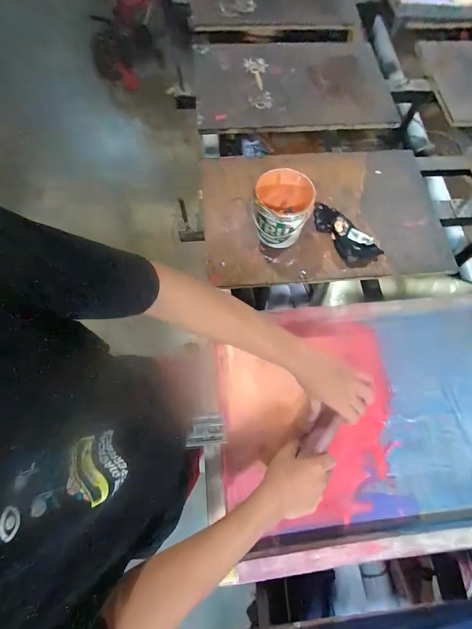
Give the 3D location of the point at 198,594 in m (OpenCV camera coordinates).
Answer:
(-0.041, 0.318, 0.331)

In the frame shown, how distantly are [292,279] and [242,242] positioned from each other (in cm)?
15.7

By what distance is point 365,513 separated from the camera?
1.687ft

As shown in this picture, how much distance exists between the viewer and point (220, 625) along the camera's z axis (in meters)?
1.302

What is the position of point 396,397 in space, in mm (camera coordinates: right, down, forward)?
(327, 168, 592)

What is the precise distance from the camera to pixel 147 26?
2122mm

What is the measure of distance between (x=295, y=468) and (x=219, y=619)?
1.491 metres

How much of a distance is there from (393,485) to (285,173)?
655mm

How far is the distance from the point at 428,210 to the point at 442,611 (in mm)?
874

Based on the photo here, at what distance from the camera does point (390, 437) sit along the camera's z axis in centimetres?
56.1

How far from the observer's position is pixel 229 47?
45.12 inches

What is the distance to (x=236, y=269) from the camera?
0.726 meters

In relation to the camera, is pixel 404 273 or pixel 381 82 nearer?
pixel 404 273

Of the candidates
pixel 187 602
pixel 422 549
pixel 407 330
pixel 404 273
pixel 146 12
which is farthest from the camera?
pixel 146 12

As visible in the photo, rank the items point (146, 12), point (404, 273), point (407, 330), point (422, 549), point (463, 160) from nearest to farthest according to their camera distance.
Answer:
point (422, 549), point (407, 330), point (404, 273), point (463, 160), point (146, 12)

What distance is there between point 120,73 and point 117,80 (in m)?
0.045

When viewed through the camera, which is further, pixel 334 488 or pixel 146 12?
pixel 146 12

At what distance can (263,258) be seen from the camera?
732 mm

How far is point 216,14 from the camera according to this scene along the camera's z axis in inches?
46.54

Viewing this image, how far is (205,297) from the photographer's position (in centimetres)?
41.2

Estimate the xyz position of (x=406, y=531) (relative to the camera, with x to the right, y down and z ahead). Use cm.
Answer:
(29.1, 36.9, 48.5)

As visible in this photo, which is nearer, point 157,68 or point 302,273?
point 302,273

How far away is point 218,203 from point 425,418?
0.685m
